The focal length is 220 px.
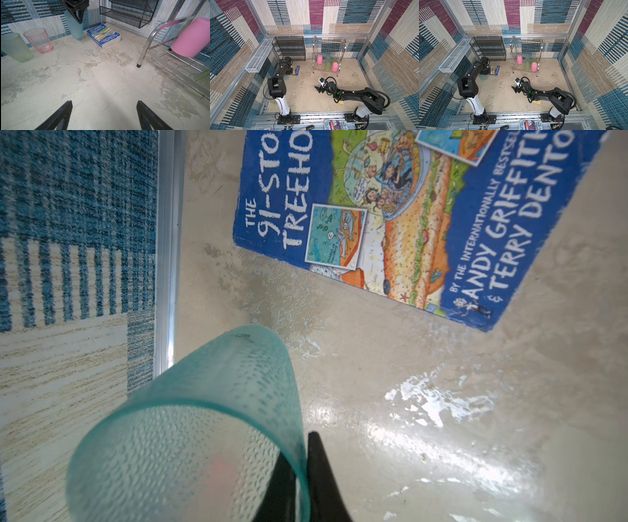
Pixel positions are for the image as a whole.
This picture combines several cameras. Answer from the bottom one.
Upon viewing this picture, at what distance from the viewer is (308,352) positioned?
0.203m

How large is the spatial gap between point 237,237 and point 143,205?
17.2cm

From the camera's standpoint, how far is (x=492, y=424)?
0.172 m

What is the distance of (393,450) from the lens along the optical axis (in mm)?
197

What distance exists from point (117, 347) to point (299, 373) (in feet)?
0.749

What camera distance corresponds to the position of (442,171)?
130mm

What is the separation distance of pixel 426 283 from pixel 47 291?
0.311m

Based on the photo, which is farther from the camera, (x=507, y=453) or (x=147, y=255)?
(x=147, y=255)

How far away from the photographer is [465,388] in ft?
0.567

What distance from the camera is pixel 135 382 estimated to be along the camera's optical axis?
30.2 centimetres

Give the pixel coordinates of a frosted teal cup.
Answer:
(210, 418)

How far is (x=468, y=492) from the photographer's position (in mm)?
186

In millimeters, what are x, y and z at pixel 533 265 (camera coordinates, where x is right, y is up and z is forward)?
(159, 34, 149)

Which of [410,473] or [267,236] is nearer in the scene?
[267,236]

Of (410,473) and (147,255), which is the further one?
(147,255)

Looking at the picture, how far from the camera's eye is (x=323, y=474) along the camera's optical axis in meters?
0.069

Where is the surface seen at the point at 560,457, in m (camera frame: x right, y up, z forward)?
(0.194, -0.096, 0.164)

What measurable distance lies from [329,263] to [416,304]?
0.066 metres
